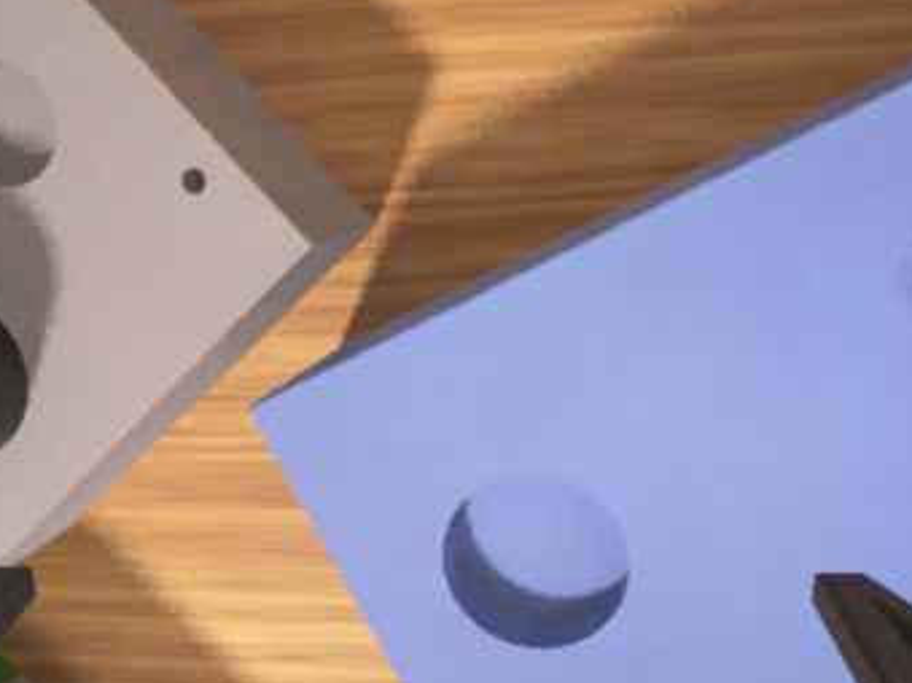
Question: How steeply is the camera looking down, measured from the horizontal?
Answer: roughly 72°

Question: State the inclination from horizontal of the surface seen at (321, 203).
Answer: roughly 90°

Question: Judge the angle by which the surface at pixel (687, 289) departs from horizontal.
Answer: roughly 0°

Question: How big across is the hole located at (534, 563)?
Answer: roughly 0.03 metres

